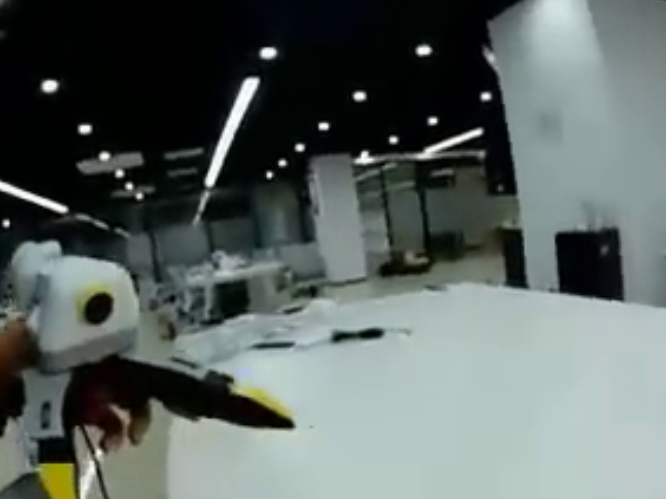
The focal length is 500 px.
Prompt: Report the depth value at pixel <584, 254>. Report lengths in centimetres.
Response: 264.8 centimetres, roughly.

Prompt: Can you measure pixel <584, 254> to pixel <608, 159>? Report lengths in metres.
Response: Best guess: 0.599 metres.

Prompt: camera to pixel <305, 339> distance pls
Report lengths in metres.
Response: Looks like 1.315 metres.

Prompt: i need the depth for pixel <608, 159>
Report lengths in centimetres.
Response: 263.3 centimetres or so.

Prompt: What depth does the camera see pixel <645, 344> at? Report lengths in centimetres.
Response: About 84.7 centimetres.

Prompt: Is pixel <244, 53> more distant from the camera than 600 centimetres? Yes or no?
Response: No

